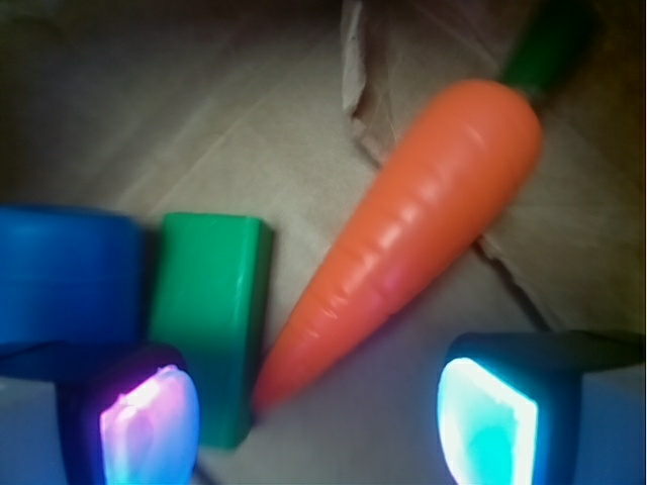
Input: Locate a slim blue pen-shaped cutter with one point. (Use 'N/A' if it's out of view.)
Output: N/A
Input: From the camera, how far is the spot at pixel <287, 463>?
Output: ~0.095 metres.
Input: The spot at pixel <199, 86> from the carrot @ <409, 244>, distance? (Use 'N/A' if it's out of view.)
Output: ~0.083 metres.
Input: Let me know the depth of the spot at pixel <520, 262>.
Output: ~0.095 metres.
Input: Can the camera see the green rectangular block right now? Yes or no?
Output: Yes.
